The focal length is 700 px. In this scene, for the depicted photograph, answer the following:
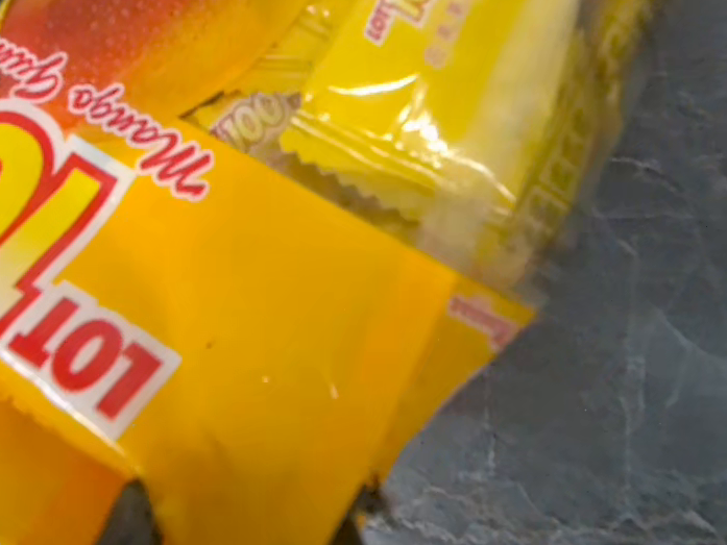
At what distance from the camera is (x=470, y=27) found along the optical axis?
0.086 m

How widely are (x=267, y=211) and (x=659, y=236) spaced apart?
7.8 cm

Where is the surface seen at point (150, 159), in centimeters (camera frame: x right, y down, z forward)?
(-2.9, -1.4, 9.2)

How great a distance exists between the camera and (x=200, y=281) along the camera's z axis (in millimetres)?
89

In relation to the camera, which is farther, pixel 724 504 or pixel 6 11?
pixel 724 504

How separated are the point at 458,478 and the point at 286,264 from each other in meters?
0.070

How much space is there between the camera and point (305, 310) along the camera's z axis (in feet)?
0.287

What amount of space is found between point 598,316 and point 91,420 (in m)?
0.089

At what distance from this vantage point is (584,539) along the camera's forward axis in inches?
5.49

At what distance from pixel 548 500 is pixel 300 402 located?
69 millimetres

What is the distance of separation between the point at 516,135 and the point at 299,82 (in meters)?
0.027

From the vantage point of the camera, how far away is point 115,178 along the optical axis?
9.3 centimetres

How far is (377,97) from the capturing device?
0.087 m

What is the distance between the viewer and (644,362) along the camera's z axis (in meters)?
0.137

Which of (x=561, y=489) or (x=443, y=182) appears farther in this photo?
(x=561, y=489)

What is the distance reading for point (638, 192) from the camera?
0.137m

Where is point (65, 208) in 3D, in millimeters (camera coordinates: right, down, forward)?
(-42, -8, 94)

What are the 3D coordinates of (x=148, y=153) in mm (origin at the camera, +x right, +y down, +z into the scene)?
(-29, -15, 92)

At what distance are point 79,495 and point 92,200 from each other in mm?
39

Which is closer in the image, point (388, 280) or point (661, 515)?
point (388, 280)

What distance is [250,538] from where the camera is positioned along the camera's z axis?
8.8cm
